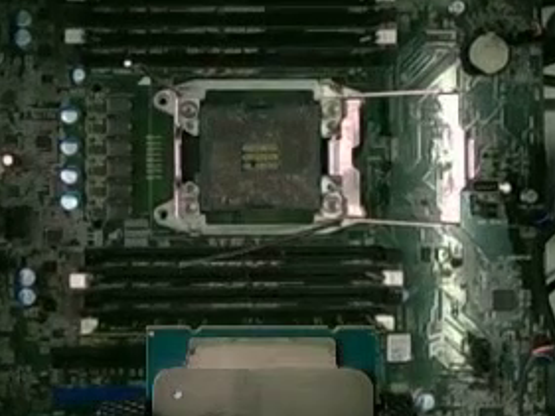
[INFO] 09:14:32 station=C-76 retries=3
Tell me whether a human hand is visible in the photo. No, none is visible.
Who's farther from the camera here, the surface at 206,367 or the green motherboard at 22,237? the green motherboard at 22,237
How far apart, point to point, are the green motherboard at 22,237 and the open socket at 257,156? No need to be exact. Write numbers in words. twelve centimetres
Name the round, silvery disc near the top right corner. A coin cell battery
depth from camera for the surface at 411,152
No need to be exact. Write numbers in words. thirty-nine centimetres
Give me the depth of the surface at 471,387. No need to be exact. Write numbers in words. forty-one centimetres
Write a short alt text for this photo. A processor with a metal lid is held above a green circuit board with an empty socket and rows of memory slots.
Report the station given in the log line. The station is C-76.
